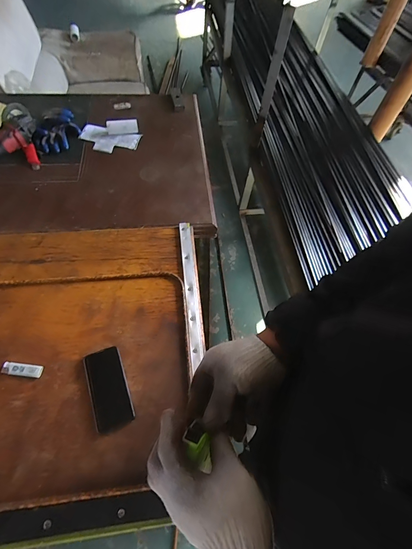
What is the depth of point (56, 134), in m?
0.950
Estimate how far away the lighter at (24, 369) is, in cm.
59.0
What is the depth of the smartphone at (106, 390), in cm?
58.3
